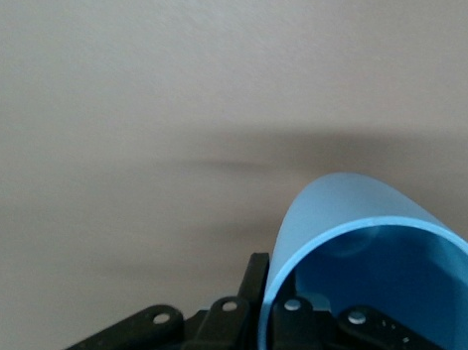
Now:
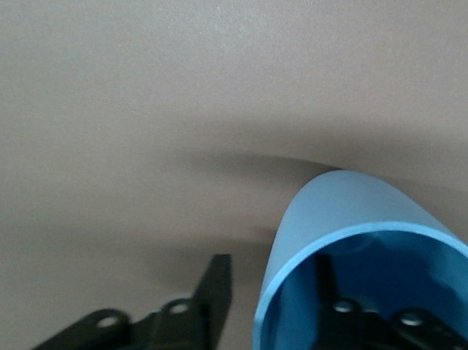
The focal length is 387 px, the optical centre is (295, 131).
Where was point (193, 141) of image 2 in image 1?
[285, 176]
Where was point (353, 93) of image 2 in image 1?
[401, 125]
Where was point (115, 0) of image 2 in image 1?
[218, 79]
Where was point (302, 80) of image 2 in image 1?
[363, 120]
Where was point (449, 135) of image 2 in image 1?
out of view
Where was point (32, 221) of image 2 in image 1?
[167, 253]
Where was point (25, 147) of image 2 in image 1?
[158, 197]
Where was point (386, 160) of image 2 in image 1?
[431, 170]
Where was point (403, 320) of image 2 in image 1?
on the gripper
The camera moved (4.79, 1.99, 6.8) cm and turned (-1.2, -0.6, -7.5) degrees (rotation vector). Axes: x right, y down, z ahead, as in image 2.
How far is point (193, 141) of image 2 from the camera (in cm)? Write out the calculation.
Same point in image 1: (285, 176)
Lens distortion: small
Without the rotation = (285, 176) rotated by (1.2, 0.6, 7.5) degrees = (284, 166)
Shift in x = 284 - 193 = 91 px
Pixels from centre = 284 - 295 = -11 px
Depth = (focal length × move right - pixels from centre × move ahead) / shift = (387 × 4.79 - (-11) × 6.8) / 91 = (1853.73 - (-74.8)) / 91 = 1928.53 / 91 = 21.2 cm
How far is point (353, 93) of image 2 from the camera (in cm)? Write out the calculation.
Same point in image 1: (401, 125)
Lens distortion: small
Without the rotation = (401, 125) rotated by (1.2, 0.6, 7.5) degrees = (406, 131)
Shift in x = 406 - 353 = 53 px
Pixels from centre = 406 - 295 = 111 px
Depth = (focal length × move right - pixels from centre × move ahead) / shift = (387 × 4.79 - 111 × 6.8) / 53 = (1853.73 - 754.8) / 53 = 1098.93 / 53 = 20.7 cm
